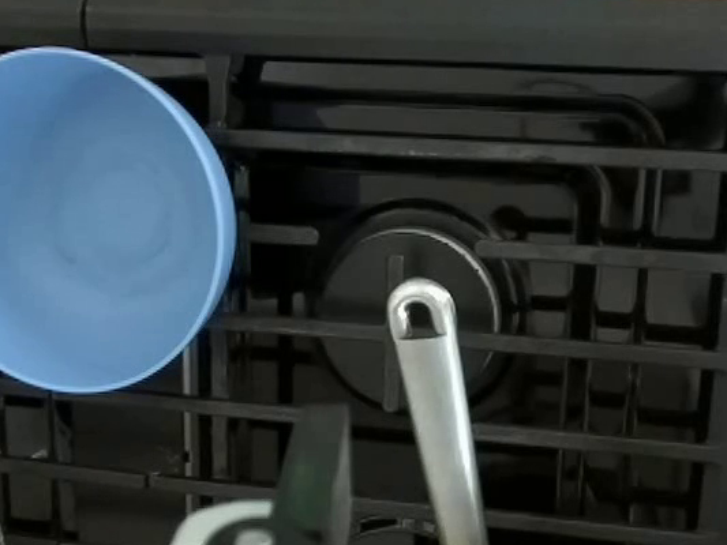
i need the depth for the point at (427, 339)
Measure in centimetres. I'd say 42.9 cm.
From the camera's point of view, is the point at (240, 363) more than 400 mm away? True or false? True.
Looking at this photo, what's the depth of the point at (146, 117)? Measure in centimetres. Roughly 54.9 cm from the viewpoint.
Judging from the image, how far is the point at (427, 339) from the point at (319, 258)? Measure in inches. The distance is about 7.0 in.
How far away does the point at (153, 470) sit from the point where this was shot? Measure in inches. 24.9 in from the camera.
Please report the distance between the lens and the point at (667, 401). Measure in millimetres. It's roughly 558 mm from the lens.
